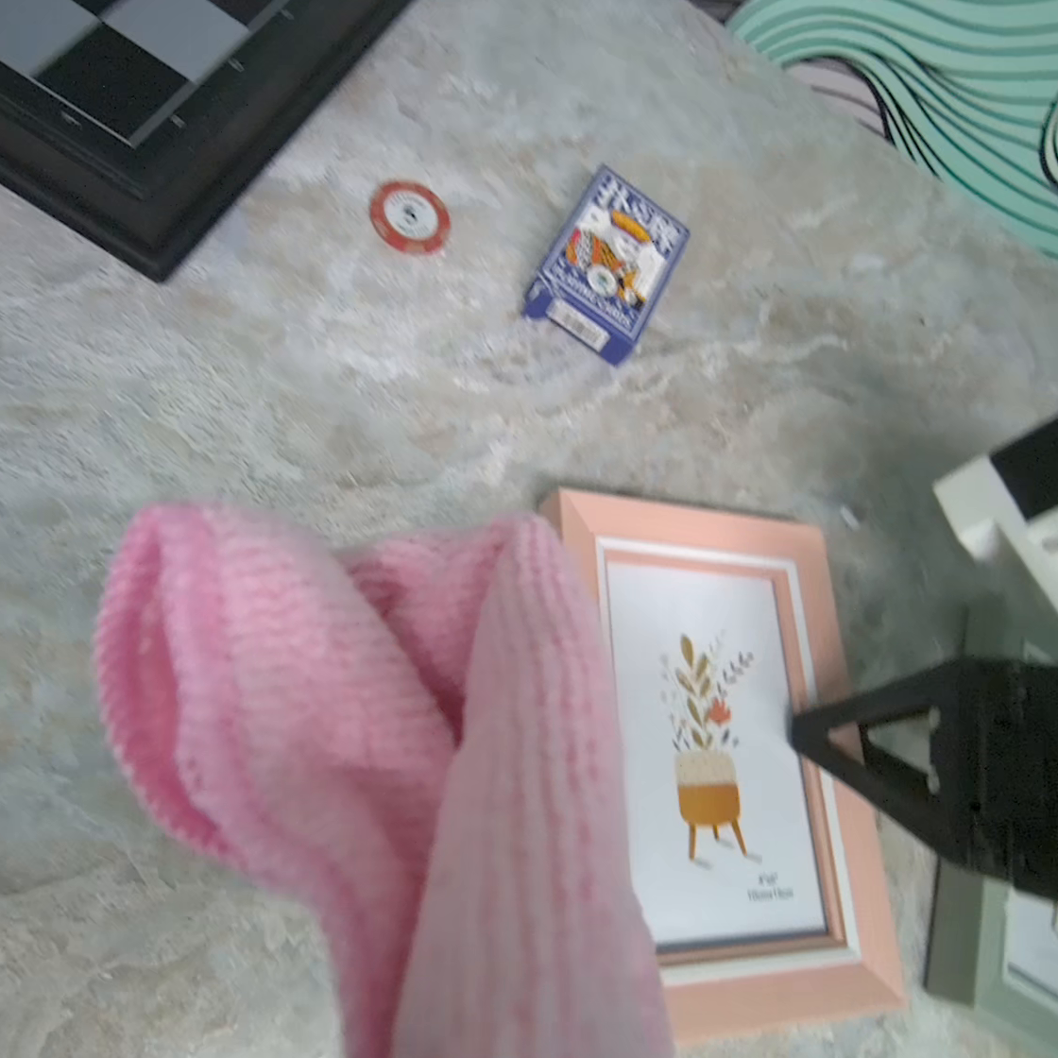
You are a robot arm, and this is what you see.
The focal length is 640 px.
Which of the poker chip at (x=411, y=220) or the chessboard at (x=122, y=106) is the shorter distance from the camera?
The chessboard.
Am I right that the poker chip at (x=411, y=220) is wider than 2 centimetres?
Yes.
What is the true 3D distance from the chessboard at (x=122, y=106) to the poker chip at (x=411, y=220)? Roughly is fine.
5 inches.
